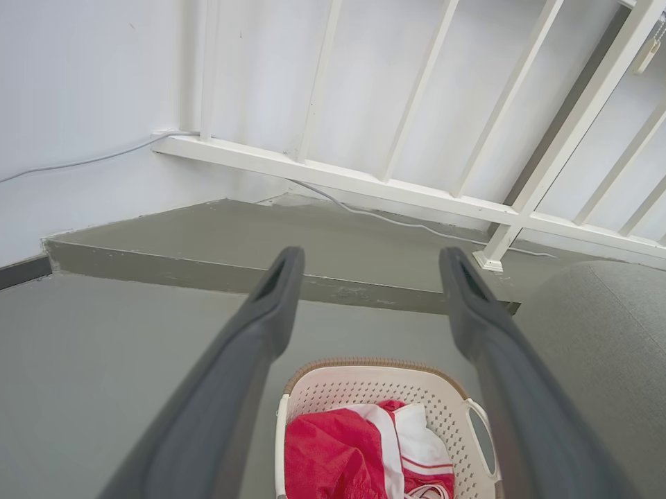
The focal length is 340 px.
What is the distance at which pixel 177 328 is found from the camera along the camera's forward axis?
25.63 inches

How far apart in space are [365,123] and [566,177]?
0.663 meters

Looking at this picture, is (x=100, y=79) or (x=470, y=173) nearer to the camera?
(x=100, y=79)

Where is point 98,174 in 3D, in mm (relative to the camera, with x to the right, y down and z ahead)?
(-420, -136, 626)

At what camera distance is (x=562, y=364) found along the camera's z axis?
0.558 metres

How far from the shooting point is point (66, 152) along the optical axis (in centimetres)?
56.5

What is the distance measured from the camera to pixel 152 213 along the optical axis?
0.767 meters

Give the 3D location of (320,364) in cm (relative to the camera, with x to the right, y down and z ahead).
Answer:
(-1.6, 16.4, 49.1)

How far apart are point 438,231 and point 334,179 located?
462 millimetres

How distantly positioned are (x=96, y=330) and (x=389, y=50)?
869 millimetres

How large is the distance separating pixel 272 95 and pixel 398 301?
57.1cm

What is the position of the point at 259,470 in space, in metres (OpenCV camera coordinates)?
(-0.105, 0.318, 0.498)

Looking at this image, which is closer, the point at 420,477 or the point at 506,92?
the point at 420,477

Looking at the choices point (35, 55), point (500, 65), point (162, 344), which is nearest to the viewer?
point (35, 55)

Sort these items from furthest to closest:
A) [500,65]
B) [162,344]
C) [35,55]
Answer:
[500,65], [162,344], [35,55]

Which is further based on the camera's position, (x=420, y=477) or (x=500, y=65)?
(x=500, y=65)

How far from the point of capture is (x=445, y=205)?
0.802 meters

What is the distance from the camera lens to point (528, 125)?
953mm

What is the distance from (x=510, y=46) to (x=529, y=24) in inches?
2.50

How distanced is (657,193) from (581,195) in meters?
0.211

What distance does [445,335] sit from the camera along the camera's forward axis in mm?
797

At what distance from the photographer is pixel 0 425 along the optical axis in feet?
1.540

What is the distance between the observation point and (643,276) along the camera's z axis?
1.798ft
